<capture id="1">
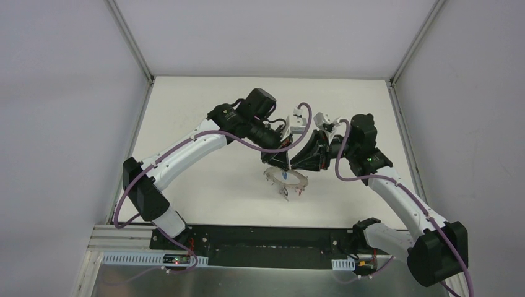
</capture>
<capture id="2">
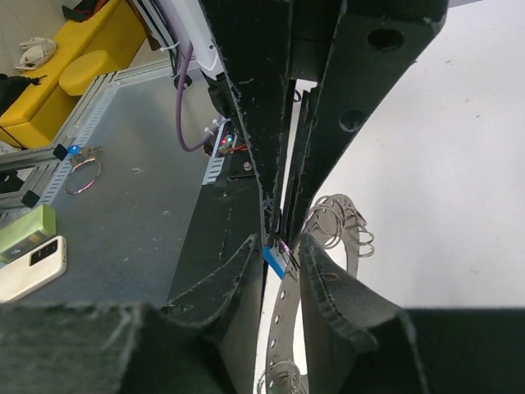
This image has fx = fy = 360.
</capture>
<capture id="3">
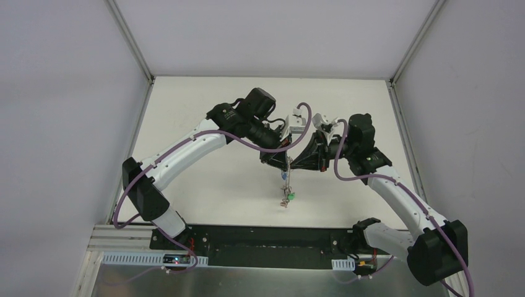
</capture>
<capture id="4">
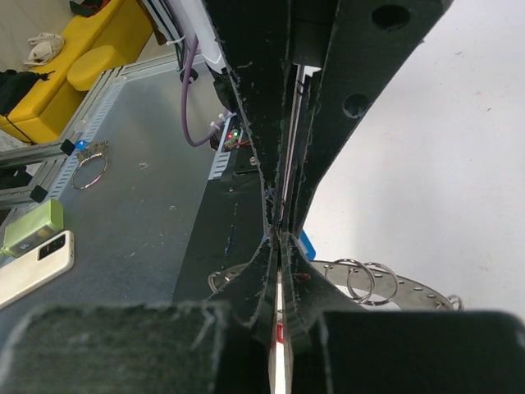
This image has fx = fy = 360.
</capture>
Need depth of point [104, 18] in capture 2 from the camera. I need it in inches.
103.9
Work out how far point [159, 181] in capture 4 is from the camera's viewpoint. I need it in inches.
24.3
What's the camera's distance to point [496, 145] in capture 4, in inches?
16.3
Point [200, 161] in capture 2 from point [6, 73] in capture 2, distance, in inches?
101.0
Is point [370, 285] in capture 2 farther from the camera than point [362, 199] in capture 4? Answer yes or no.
No
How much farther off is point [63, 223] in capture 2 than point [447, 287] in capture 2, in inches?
11.7
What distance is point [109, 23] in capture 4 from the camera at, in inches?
103.1
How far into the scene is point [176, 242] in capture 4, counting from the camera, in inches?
20.5
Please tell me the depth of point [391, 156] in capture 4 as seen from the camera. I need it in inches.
18.2
